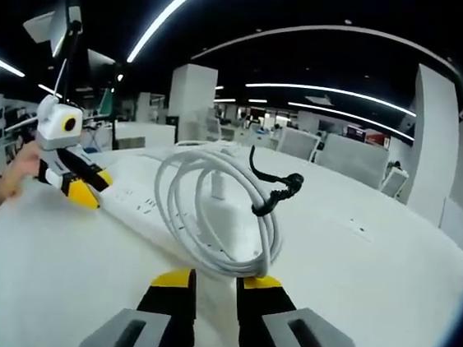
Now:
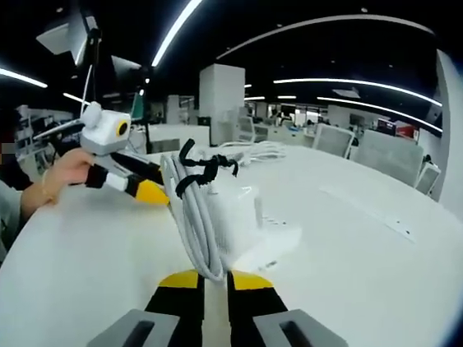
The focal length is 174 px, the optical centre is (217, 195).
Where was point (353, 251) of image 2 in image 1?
[292, 247]
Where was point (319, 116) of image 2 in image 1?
[288, 121]
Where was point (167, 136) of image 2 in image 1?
[133, 134]
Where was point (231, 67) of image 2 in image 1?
[205, 67]
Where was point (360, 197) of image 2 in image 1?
[313, 197]
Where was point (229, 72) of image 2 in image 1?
[202, 73]
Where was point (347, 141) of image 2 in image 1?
[312, 145]
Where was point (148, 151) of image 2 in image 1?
[114, 148]
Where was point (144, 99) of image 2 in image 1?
[114, 95]
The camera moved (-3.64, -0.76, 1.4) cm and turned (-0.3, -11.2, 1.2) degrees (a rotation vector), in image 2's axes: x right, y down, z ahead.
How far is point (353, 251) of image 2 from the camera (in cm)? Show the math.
Same point in image 1: (292, 247)
Lens distortion: too large to triangulate
Estimated depth ≈ 15.3 cm
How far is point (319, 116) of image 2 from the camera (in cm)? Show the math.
Same point in image 1: (288, 121)
Lens distortion: too large to triangulate
Estimated depth ≈ 396.7 cm
